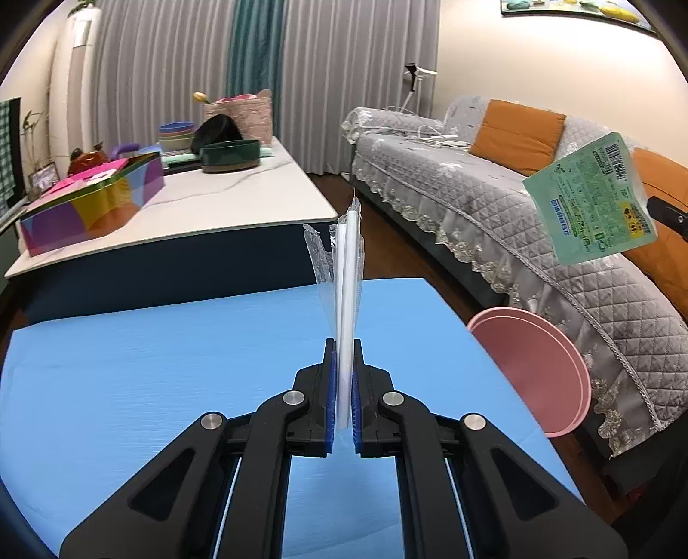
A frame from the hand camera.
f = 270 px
How far away from the viewer does the white coffee table at 207,206 sit? I need it in cm. Format: JSON
=> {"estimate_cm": 31.9}
How far into the scene is the pink bin at 533,370, counting from the camera? I need it in cm. Format: JSON
=> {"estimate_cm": 39.2}
Of the dark green bowl at 232,155 and the grey quilted sofa at 495,202, which has the smaller depth? Format: JSON
=> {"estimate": "dark green bowl"}
Which has the larger depth value, the blue table at 151,365 or the spot at pixel 537,391? Format: JSON
=> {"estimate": "spot at pixel 537,391"}
